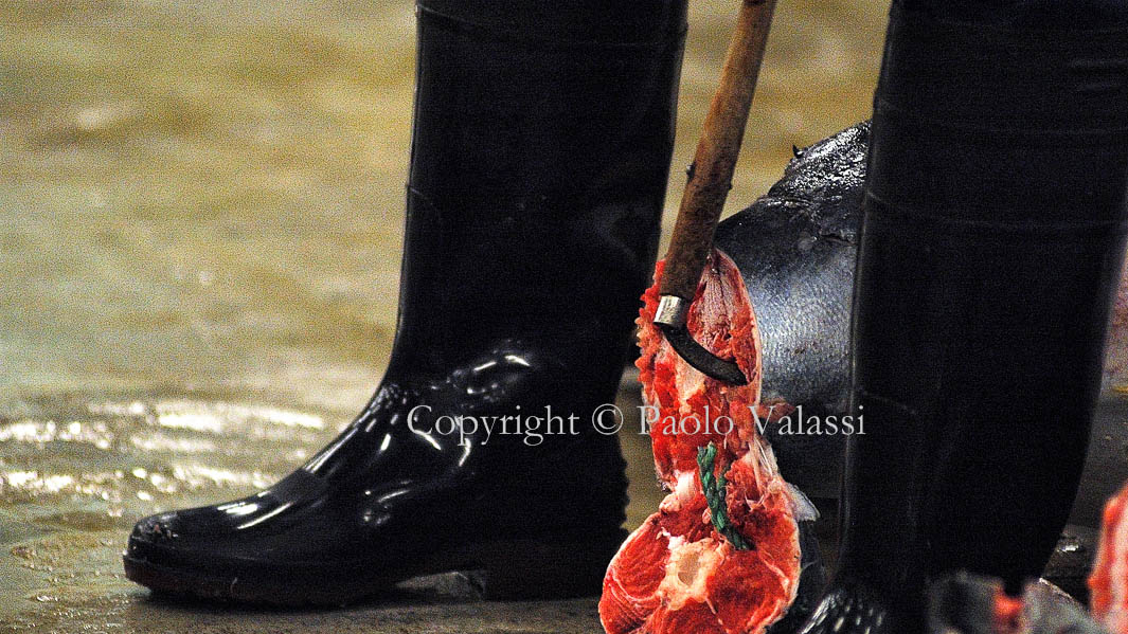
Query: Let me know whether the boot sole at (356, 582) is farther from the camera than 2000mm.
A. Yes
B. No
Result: B. No
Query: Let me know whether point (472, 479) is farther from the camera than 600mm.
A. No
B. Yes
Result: B. Yes
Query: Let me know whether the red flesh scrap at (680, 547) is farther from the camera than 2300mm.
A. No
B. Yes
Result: A. No
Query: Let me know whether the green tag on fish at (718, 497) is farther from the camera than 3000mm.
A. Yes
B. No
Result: B. No
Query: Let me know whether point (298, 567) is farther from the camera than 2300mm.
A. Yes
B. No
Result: B. No
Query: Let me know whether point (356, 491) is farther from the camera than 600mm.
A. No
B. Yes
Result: B. Yes
